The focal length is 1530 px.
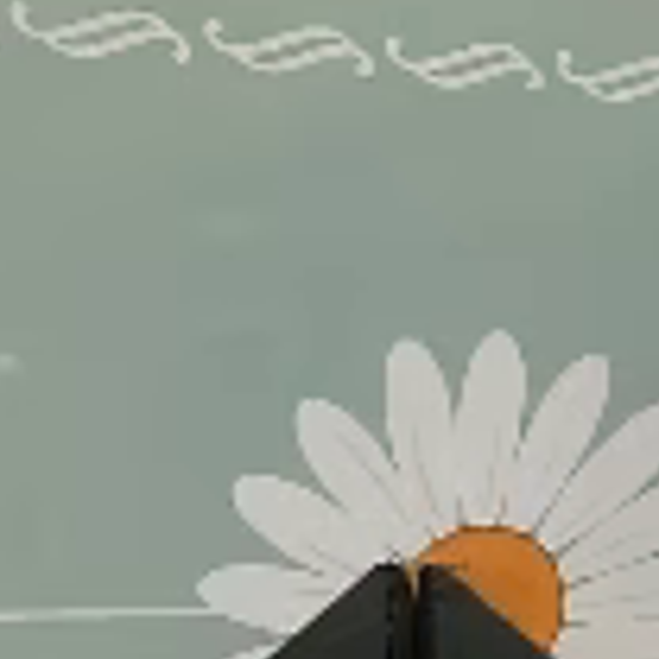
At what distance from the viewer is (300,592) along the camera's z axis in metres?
0.315

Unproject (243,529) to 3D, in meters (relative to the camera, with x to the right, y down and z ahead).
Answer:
(-0.017, 0.041, 0.311)

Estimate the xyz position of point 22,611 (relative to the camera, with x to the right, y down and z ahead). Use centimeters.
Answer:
(-6.1, 5.6, 30.5)

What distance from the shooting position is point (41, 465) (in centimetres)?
30.1

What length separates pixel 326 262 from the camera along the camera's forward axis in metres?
0.305

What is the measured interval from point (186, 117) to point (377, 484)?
3.30 inches

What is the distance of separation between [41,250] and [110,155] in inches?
0.88

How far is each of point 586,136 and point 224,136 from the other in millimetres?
74

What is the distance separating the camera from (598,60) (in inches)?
12.13

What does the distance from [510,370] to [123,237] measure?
83 millimetres

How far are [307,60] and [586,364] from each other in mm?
86

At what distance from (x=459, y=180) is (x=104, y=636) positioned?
11.7 centimetres

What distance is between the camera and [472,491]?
1.045 ft

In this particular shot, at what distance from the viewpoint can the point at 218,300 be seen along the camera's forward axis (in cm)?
30.2

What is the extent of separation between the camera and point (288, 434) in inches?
12.17

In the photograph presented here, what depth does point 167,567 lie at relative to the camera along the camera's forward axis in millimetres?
309

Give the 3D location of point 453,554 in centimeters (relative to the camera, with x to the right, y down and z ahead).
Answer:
(2.6, 4.8, 32.0)

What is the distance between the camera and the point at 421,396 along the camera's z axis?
12.32 inches
